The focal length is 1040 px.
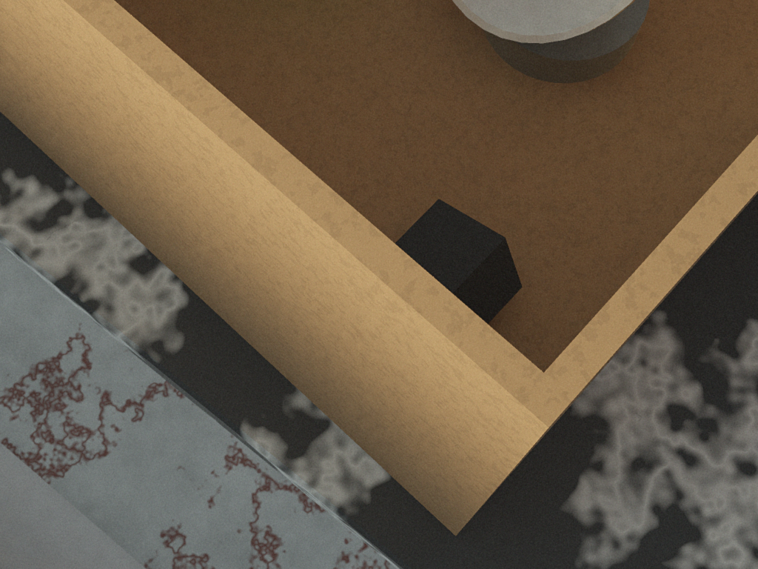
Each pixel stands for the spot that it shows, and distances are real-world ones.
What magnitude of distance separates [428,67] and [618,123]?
8.6 cm

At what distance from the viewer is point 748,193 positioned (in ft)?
0.660

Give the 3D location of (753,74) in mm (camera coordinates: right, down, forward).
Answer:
(164, -92, 455)

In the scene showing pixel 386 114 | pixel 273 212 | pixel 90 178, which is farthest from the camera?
pixel 386 114

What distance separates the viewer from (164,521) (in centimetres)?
106.8

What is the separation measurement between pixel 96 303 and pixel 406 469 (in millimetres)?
151

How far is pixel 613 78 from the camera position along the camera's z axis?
454mm

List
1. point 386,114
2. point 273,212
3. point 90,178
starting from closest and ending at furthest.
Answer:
point 273,212, point 90,178, point 386,114

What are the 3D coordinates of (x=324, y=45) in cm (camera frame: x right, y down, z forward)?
(-2.4, -10.5, 45.8)

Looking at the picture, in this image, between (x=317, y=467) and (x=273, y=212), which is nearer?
(x=273, y=212)

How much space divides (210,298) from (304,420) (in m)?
0.060

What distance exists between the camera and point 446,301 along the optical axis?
194 mm

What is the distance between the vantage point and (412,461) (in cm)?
33.4

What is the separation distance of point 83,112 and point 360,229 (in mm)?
133

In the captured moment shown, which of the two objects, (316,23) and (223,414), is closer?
(223,414)

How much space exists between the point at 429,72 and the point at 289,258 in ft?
0.772

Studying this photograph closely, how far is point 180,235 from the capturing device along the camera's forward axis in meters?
0.337

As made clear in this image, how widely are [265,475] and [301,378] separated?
0.726 metres

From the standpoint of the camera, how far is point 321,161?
0.441m

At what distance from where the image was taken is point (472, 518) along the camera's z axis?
0.398 metres

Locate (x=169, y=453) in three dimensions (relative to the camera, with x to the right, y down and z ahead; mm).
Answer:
(-219, 177, 1090)

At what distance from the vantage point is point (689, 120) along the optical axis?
17.63 inches

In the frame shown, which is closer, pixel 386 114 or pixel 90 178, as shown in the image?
pixel 90 178
